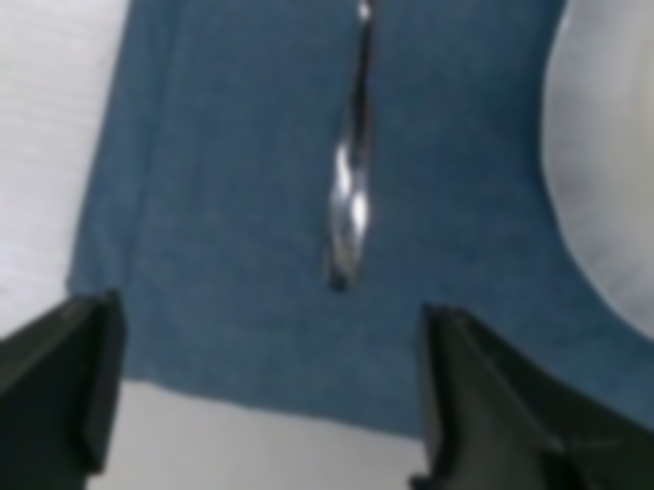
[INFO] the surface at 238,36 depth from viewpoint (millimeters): 314
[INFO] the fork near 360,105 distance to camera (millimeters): 323
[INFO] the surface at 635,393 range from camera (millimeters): 365
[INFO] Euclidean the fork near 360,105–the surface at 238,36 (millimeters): 51
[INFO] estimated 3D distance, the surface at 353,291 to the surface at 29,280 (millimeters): 131
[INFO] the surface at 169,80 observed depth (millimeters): 319
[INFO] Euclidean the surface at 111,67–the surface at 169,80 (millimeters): 23
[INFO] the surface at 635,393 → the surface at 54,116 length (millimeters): 259
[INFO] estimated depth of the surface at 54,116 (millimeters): 327
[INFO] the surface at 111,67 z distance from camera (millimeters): 321
